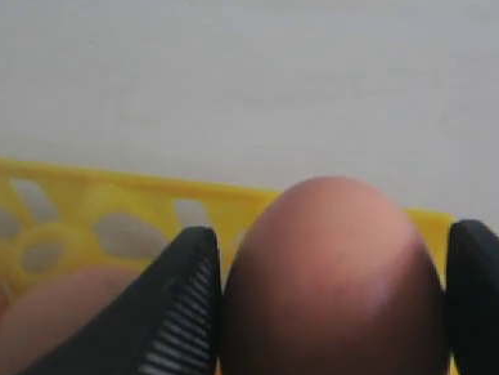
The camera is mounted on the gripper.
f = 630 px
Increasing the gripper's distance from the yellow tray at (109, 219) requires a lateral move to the right.
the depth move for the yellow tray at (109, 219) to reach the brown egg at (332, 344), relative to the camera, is closer
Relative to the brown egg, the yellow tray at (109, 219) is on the left in the image.
